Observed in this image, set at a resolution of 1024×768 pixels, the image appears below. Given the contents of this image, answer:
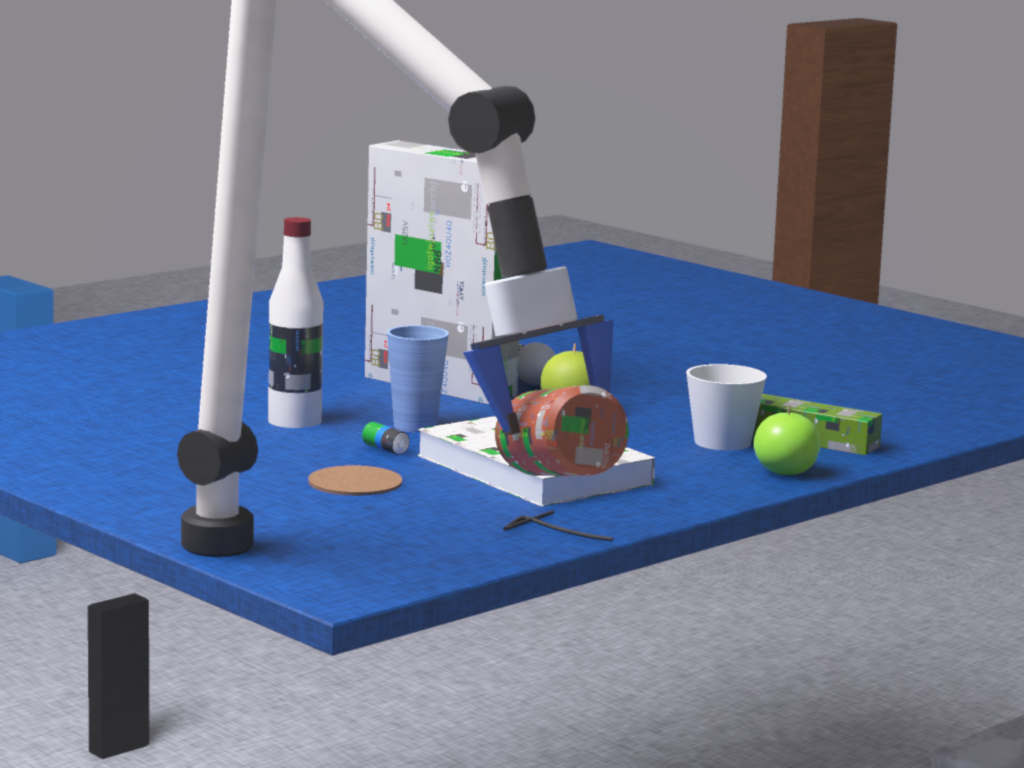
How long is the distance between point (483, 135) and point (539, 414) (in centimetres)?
24.1

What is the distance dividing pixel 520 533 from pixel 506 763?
6.059 ft

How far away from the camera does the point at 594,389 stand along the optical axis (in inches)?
84.67

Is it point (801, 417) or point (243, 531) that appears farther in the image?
point (801, 417)

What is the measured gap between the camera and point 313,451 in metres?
2.787

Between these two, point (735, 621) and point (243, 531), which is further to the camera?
point (735, 621)

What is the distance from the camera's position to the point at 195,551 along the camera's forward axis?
2423 millimetres

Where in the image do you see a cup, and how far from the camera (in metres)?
(416, 375), 2.853 metres

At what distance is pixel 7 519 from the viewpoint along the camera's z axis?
5239 millimetres

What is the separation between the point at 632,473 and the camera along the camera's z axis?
268.6 cm

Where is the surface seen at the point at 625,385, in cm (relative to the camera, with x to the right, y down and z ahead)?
(13.7, 0.2, 311.4)

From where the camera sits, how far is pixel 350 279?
3.656m

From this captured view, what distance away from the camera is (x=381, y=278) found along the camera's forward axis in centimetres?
306.6

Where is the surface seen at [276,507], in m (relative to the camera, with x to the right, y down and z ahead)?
(-0.237, 0.124, 2.584)

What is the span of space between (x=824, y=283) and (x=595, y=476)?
3303mm

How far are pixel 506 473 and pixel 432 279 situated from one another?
1.405ft

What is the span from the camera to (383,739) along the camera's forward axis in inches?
172.91

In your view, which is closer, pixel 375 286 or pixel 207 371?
pixel 207 371
